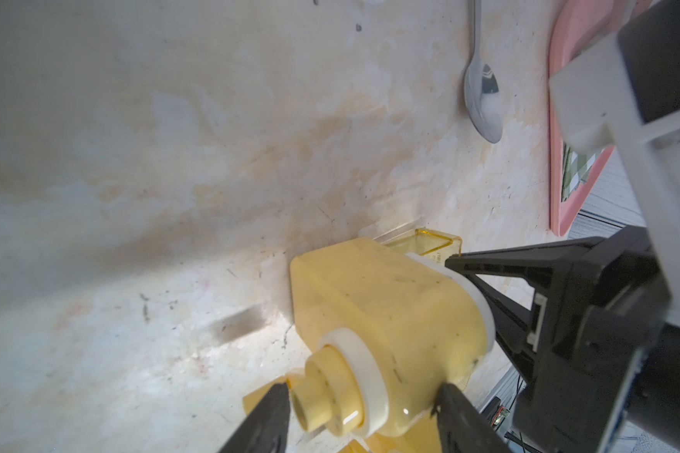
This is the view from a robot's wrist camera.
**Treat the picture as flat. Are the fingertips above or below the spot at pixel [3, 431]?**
above

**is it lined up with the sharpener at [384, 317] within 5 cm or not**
yes

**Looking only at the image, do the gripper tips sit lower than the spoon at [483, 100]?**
yes

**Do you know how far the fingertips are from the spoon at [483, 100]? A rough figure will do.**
19 cm

